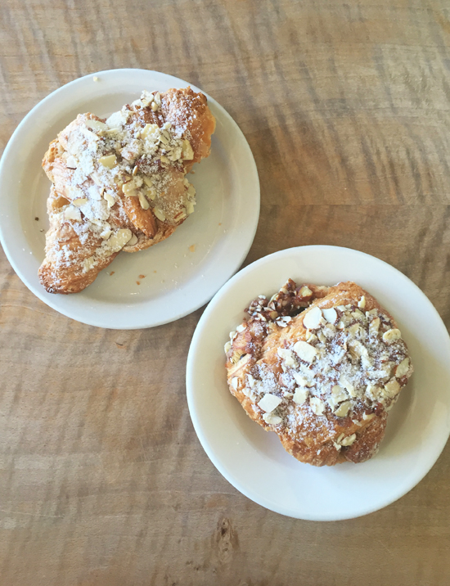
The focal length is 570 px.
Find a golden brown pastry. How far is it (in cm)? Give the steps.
Pixel: (121, 182)
Opposite edges: (42, 284), (195, 92)
Apparent size = √((195 - 42)² + (284 - 92)²) = 246 px
True size ≈ 15.0 cm
Depth = focal length × true size / apparent size = 570 × 15.0 / 246 = 34.8 cm
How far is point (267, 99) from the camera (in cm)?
39.7
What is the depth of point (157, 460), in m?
0.392
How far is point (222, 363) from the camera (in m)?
0.358
